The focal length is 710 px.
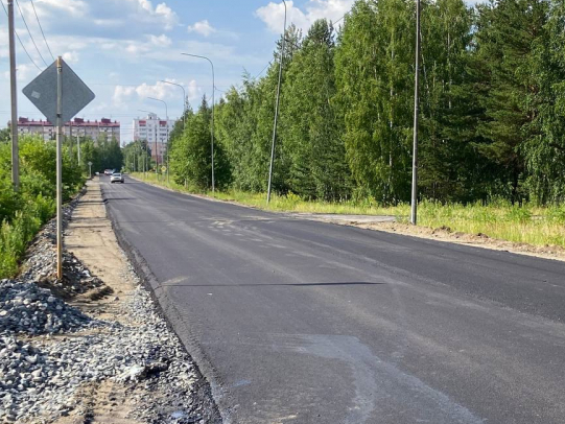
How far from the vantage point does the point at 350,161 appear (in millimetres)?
45012

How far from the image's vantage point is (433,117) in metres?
44.6

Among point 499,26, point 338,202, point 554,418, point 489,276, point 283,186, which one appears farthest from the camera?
point 283,186

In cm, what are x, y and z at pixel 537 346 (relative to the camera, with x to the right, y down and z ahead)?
(284, 149, 774)

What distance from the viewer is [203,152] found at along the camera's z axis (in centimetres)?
7328

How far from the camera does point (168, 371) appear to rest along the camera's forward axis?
23.2 ft

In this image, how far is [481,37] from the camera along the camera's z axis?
43904mm

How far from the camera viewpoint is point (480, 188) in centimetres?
4531

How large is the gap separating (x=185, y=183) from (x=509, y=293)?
71036 mm

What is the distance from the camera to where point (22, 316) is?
28.8ft

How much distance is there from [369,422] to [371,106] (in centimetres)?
3980

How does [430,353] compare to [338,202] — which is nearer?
[430,353]

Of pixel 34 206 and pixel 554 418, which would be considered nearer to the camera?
pixel 554 418

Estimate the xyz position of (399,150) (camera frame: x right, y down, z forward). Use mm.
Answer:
(7178, -3743, 43715)

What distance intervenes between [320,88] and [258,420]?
47364 mm

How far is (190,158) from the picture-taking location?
241 feet

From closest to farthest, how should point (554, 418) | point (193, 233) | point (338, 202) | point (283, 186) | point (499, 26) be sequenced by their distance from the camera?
point (554, 418), point (193, 233), point (499, 26), point (338, 202), point (283, 186)

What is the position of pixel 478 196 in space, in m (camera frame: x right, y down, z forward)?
(12.66, -0.99, 45.53)

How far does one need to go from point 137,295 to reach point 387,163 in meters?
33.1

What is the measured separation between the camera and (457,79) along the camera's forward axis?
4490 centimetres

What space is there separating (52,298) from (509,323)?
6.00 metres

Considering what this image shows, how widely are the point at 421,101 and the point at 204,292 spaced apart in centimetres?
3504

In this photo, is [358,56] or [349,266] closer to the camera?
[349,266]
